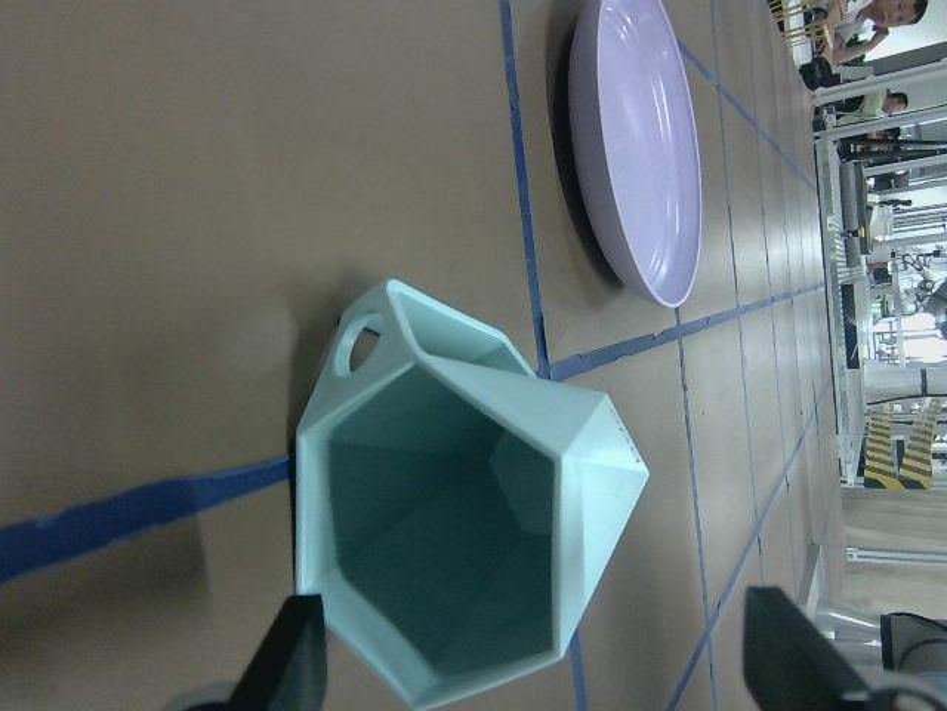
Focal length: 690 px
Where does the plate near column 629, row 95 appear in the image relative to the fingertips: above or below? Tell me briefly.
In the image, the plate near column 629, row 95 is above the fingertips.
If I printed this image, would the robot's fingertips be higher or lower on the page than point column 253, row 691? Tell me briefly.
In the image, the robot's fingertips appear higher than point column 253, row 691.
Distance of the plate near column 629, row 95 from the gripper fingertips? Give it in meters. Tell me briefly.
approx 0.369 m
